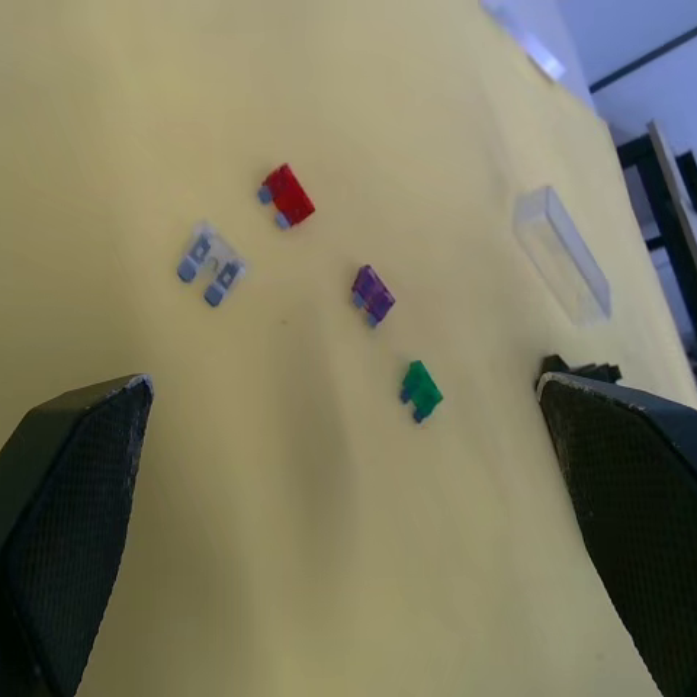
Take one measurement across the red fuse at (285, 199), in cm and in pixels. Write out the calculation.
Actual span ≈ 1.7 cm
Endpoints: (269, 175), (299, 221)
Span in pixels = √((299 - 269)² + (221 - 175)²) = 55 px
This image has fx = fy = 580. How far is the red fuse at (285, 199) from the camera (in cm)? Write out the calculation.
Distance from the camera = focal length × actual span / span in pixels = 580 × 1.7 / 55 = 17.9 cm
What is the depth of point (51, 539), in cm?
6.3
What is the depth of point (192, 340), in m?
0.144
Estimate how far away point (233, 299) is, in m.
0.159
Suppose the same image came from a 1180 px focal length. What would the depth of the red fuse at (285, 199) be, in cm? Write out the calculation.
Distance from the camera = focal length × actual span / span in pixels = 1180 × 1.7 / 55 = 36.5 cm
